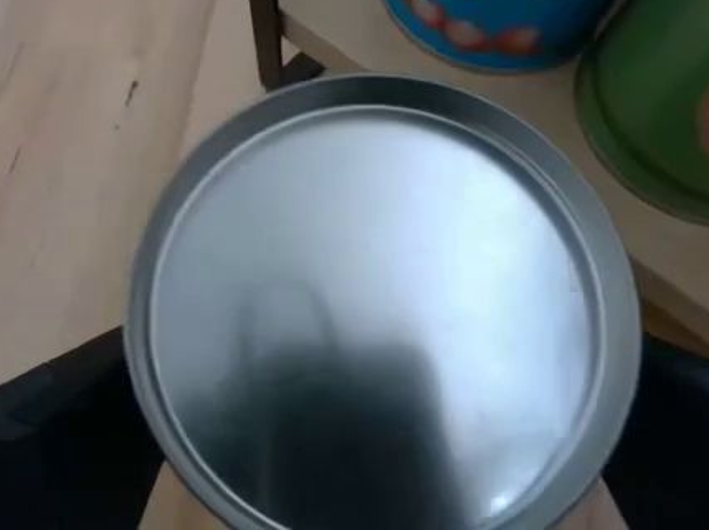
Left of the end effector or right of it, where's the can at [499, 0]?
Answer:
right
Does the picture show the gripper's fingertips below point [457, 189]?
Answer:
yes
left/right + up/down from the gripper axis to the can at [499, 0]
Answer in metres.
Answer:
right 0.03 metres, up 0.06 metres
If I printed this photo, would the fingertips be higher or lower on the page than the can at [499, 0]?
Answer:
lower
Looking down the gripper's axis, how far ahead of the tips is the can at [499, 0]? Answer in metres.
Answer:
roughly 0.04 metres
